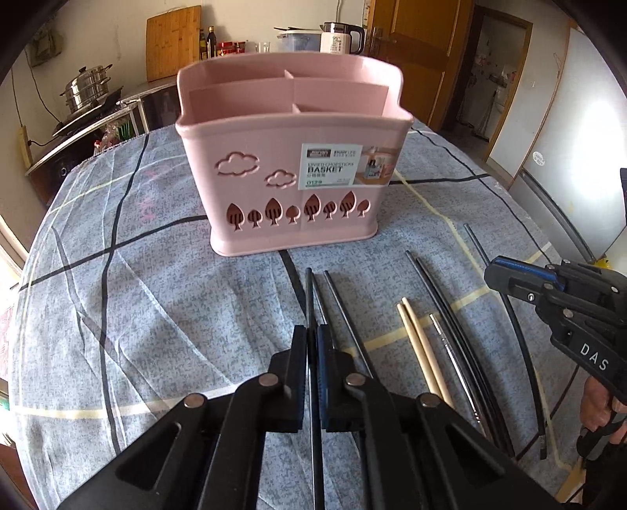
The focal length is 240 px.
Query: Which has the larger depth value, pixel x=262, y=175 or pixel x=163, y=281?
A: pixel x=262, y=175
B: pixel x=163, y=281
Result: B: pixel x=163, y=281
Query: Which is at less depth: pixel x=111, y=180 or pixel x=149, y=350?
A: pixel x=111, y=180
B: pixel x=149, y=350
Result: B: pixel x=149, y=350
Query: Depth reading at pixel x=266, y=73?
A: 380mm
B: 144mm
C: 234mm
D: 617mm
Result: B: 144mm
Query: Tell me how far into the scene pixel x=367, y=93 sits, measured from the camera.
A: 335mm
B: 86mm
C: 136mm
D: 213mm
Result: C: 136mm
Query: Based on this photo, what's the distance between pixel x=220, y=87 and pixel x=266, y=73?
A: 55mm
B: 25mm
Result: A: 55mm
